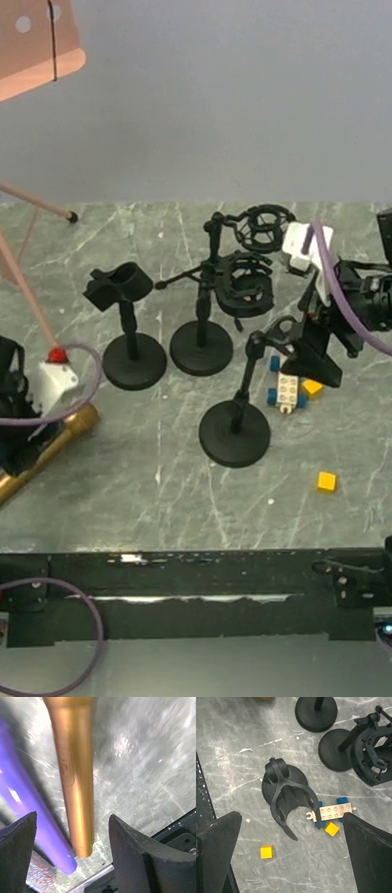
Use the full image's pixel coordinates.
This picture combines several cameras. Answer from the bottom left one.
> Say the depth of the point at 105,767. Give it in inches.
That's 7.8 inches.
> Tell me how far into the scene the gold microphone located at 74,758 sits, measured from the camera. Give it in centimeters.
The gold microphone located at 74,758 sits about 15.0 centimeters away.
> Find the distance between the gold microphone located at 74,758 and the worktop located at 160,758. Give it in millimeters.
My estimate is 98 millimeters.
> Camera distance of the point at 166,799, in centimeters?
It's roughly 22.2 centimeters from the lens.
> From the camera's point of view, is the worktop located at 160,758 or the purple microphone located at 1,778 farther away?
The worktop is more distant.
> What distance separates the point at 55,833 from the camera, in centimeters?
It's roughly 21.1 centimeters from the lens.
